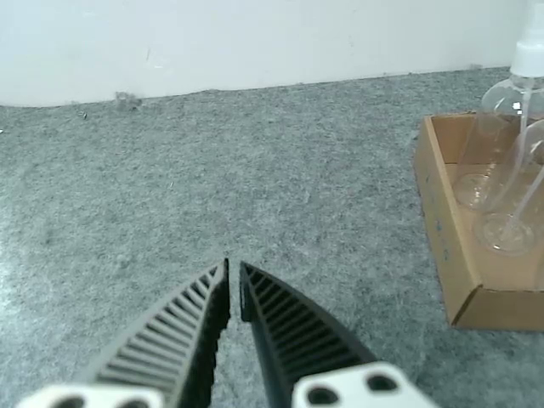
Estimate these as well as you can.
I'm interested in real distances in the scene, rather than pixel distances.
A straight line from the point at <123, 368> to the point at <305, 92> would be 0.441 m long.
The point at <267, 297> sits 0.111 m from the camera.
Of the point at <123, 368> and the point at <175, 301>, nearest the camera position is the point at <123, 368>.
The point at <305, 92> appears at a camera distance of 0.478 m.
In this photo, of the point at <334, 84> and the point at <376, 388>, the one closer to the camera is the point at <376, 388>.
Between the point at <334, 84> and the point at <175, 301>, the distance is 0.435 m.
